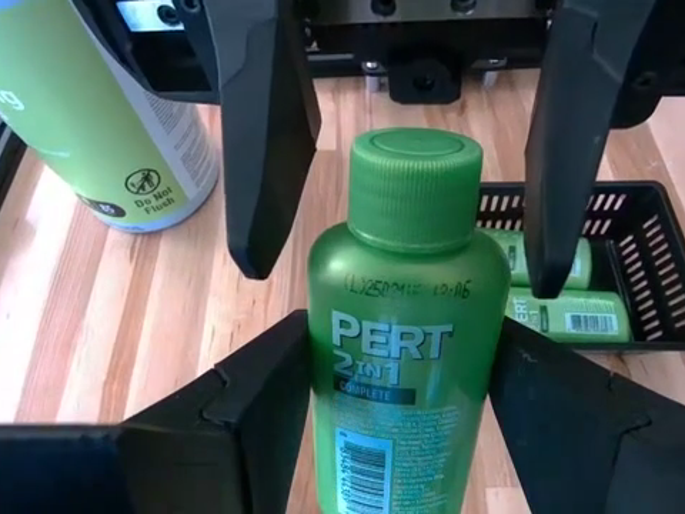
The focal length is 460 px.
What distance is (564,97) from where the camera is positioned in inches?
3.31

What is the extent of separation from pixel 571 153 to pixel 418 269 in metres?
0.034

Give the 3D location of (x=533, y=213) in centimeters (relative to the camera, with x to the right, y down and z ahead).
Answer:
(3.5, -0.8, 8.4)

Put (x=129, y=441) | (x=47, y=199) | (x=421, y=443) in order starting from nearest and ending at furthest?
1. (x=129, y=441)
2. (x=421, y=443)
3. (x=47, y=199)

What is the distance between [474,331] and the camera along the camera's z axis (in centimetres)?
8.5

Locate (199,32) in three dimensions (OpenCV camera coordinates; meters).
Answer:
(-0.036, -0.056, 0.117)

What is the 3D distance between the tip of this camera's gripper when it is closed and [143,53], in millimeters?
117

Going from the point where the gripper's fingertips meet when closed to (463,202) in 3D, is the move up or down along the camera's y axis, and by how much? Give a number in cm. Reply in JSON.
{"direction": "up", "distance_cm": 3.0}

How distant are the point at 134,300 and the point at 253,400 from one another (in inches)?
12.17

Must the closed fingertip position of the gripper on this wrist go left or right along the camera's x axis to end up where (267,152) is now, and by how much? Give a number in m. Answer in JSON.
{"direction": "left", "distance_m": 0.029}

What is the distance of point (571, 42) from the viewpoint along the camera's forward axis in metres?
0.088

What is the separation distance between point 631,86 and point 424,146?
0.062 m

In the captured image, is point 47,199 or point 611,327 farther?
point 47,199

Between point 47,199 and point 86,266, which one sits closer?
point 86,266

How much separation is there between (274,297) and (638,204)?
0.256 metres

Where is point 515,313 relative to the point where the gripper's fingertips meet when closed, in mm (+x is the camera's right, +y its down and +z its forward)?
(94, 15, 174)

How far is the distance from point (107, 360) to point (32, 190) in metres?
0.182

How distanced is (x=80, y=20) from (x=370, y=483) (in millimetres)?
247

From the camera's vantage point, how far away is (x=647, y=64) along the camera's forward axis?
0.102 metres

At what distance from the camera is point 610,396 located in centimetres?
6.5

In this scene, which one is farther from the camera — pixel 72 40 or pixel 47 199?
pixel 47 199

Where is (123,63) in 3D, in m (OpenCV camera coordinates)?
(-0.067, -0.059, 0.143)

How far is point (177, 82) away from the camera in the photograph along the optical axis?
0.510 feet

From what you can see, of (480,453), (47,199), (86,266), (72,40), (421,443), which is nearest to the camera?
(421,443)

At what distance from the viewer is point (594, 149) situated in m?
0.080

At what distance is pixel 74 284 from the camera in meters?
0.350

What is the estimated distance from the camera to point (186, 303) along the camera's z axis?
33.6 cm
